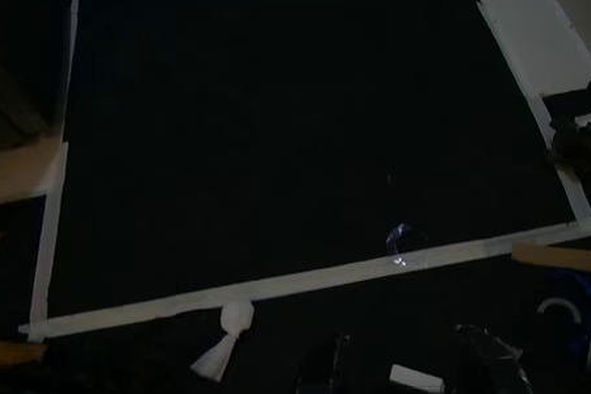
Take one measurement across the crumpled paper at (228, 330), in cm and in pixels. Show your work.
Real size: about 13.0 cm
Opposite edges: (204, 376), (245, 300)
Size in the image = sqrt((245 - 204)^2 + (376 - 300)^2) = 86 px
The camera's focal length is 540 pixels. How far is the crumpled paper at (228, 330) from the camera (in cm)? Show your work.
Distance = focal length * real size / size in the image = 540 * 13.0 / 86 = 81.6 cm
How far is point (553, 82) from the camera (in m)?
1.015
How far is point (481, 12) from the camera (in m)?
1.126
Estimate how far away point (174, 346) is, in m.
0.832
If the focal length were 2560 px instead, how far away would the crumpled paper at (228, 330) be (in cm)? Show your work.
Distance = focal length * real size / size in the image = 2560 * 13.0 / 86 = 387.0 cm
